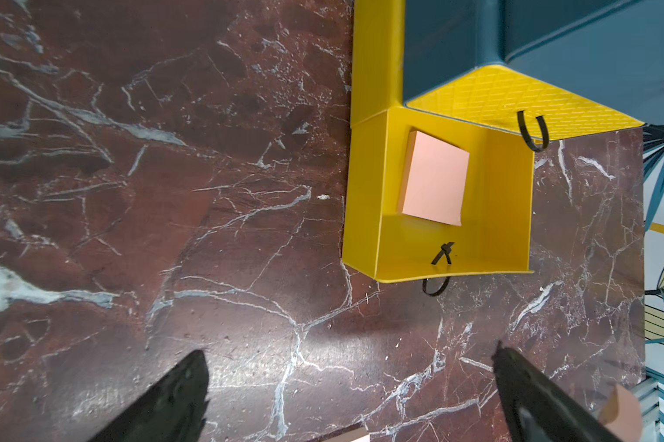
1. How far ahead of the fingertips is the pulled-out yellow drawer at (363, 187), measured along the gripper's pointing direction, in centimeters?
15
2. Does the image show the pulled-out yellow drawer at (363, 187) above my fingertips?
yes
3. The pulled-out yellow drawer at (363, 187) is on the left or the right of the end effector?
right
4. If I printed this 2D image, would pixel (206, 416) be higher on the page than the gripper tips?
no
